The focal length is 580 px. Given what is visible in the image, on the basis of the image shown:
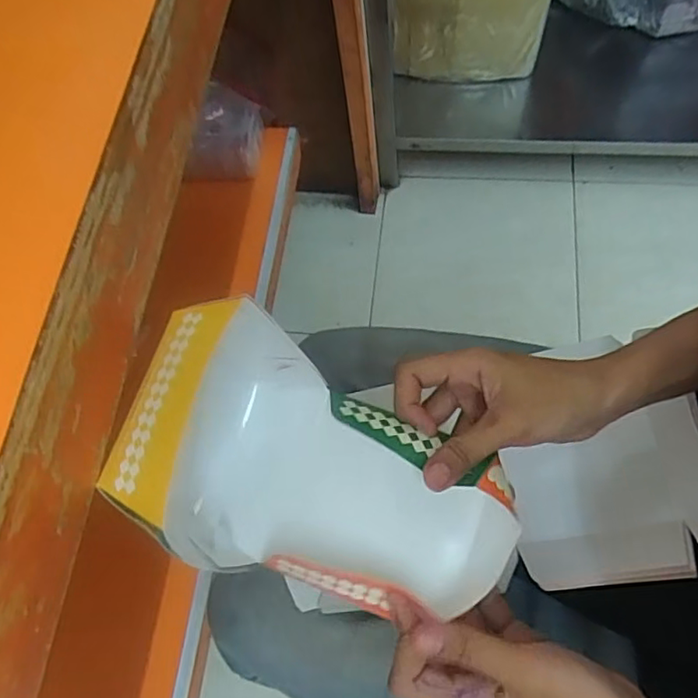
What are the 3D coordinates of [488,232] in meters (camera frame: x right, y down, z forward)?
(0.282, -0.236, 1.186)

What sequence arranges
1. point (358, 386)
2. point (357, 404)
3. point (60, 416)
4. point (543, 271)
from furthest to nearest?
point (543, 271) → point (358, 386) → point (357, 404) → point (60, 416)

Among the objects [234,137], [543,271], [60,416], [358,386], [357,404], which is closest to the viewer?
[60,416]

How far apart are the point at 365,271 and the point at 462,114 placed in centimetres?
37.5

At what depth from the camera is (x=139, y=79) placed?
0.28m

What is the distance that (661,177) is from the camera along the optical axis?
1149 mm

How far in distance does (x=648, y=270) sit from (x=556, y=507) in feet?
2.71

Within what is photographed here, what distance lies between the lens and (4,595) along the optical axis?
21.1 centimetres

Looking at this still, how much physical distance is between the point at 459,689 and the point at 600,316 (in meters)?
0.92

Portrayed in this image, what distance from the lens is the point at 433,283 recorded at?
1.16 m

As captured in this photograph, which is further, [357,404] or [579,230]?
[579,230]

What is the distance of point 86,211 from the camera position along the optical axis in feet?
0.81

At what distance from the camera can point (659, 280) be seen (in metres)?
1.09

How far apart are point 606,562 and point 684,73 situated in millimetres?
1125

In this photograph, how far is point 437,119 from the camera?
1.19 meters

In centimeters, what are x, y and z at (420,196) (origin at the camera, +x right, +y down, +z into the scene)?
(15.0, -32.0, 122.6)

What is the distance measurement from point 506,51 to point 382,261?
0.45m

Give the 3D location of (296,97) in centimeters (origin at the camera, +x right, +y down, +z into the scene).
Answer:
(-9.4, -45.1, 104.8)

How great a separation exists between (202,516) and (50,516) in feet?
0.35

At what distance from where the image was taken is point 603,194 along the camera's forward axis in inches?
45.63

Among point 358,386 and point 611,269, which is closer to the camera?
point 358,386

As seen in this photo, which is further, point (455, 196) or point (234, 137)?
point (455, 196)

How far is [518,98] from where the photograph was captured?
116.3 cm
